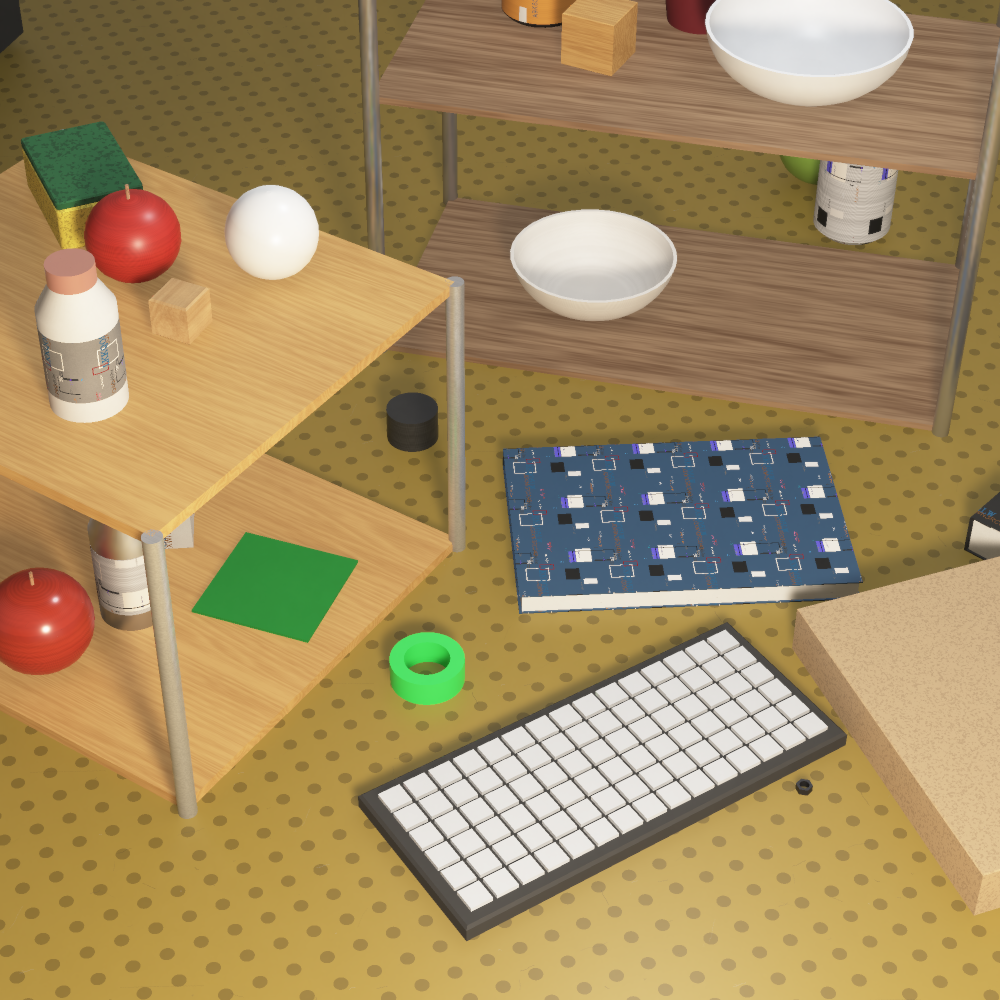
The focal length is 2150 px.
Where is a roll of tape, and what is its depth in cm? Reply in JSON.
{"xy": [427, 684], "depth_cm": 145.6}
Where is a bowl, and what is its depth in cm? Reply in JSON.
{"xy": [593, 263], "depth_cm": 185.7}
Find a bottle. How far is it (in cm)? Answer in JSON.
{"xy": [80, 340], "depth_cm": 128.2}
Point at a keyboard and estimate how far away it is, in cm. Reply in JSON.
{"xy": [597, 777], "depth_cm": 139.5}
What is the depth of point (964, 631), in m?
1.470
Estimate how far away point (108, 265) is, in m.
1.408
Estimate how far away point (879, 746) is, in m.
1.408
